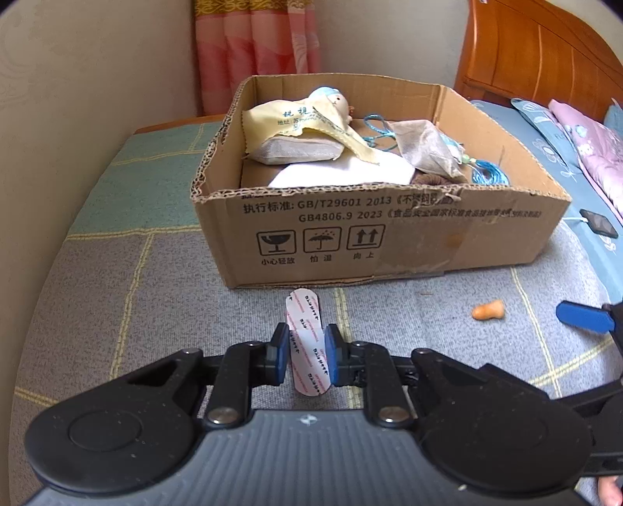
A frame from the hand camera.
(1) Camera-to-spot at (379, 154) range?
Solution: 24.7 centimeters
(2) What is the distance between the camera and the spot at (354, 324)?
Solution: 17.2 centimeters
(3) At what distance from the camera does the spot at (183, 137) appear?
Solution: 31.8 centimeters
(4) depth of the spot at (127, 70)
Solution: 30.0 centimeters
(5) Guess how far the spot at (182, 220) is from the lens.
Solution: 22.6 centimeters
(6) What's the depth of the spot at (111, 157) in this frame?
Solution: 30.3 centimeters
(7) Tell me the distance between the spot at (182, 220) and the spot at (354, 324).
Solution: 16.2 centimeters
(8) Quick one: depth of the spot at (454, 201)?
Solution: 13.8 centimeters
